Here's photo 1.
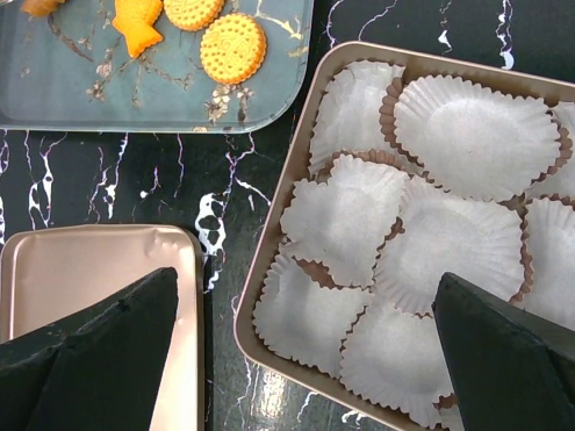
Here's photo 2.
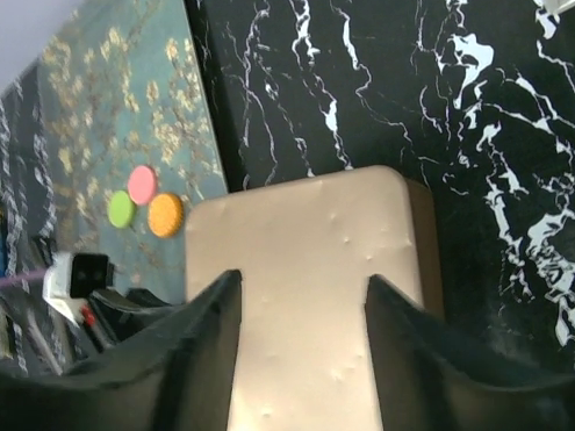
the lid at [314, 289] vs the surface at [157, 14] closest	the lid at [314, 289]
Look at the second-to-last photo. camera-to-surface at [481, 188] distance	9.6 inches
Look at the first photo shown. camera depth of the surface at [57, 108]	15.0 inches
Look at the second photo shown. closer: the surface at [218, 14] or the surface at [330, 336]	the surface at [330, 336]
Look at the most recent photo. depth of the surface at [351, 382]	11.6 inches
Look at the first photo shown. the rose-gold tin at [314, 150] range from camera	10.8 inches
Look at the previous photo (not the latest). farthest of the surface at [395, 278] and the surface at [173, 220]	the surface at [173, 220]
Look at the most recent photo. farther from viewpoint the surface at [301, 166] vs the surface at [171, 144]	the surface at [171, 144]
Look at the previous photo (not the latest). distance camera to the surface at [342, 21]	12.0 inches
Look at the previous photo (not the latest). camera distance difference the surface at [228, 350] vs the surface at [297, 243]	1.8 inches
